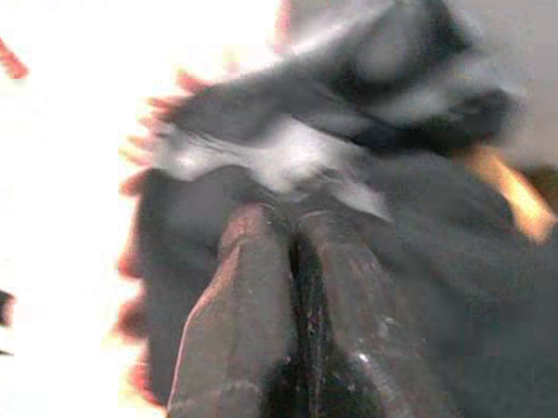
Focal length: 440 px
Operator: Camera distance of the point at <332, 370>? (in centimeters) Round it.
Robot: Roughly 6 cm
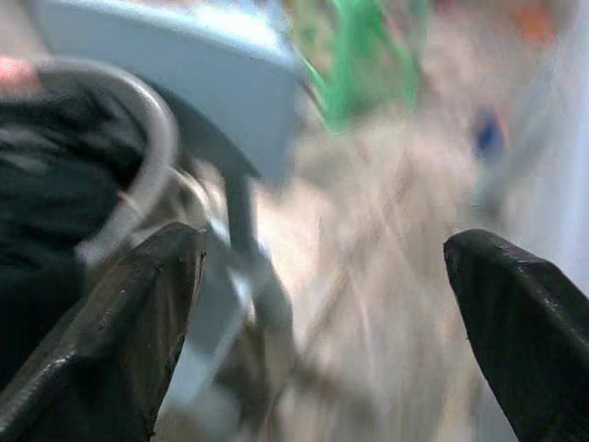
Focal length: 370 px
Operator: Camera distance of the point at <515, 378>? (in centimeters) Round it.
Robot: Roughly 7 cm
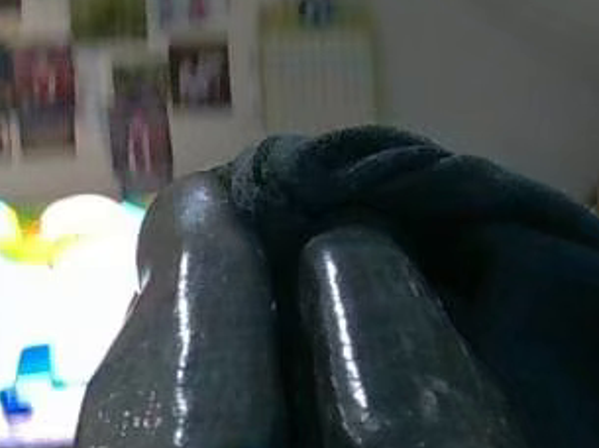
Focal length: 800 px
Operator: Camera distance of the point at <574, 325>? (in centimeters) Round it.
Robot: Roughly 9 cm
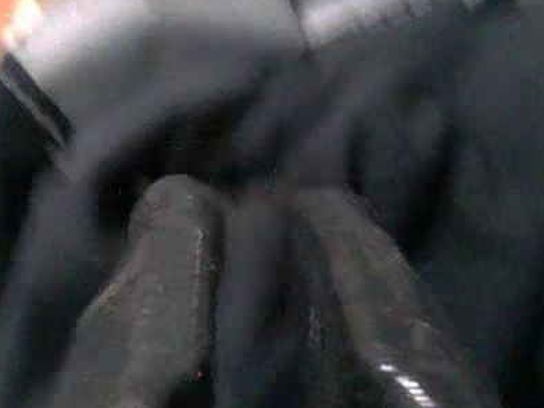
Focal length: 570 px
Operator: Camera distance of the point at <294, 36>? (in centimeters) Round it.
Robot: Roughly 20 cm
